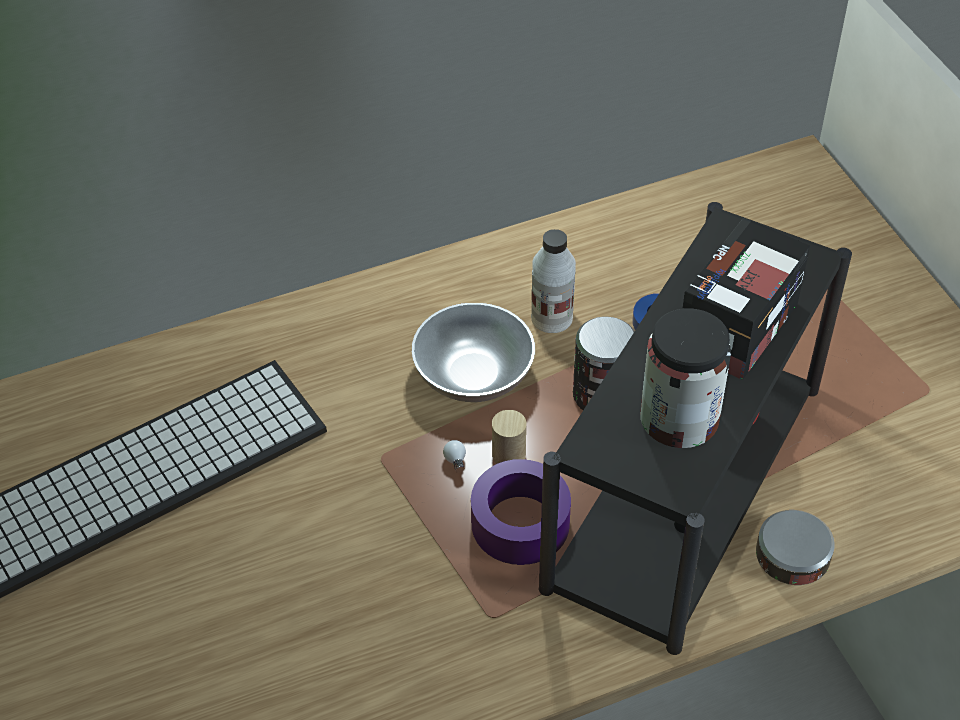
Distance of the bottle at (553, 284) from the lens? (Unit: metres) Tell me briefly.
Looking through the camera, the bottle at (553, 284) is about 1.94 m away.

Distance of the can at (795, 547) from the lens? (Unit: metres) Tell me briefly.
Looking through the camera, the can at (795, 547) is about 1.75 m away.

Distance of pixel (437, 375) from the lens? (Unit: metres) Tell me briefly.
Looking through the camera, pixel (437, 375) is about 1.96 m away.

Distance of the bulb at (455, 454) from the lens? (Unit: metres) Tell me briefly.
Looking through the camera, the bulb at (455, 454) is about 1.86 m away.

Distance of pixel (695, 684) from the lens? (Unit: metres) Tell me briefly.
Looking through the camera, pixel (695, 684) is about 2.74 m away.

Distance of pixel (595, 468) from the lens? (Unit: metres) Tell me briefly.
Looking through the camera, pixel (595, 468) is about 1.57 m away.

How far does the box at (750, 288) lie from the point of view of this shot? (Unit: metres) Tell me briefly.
The camera sees the box at (750, 288) at a depth of 1.60 m.

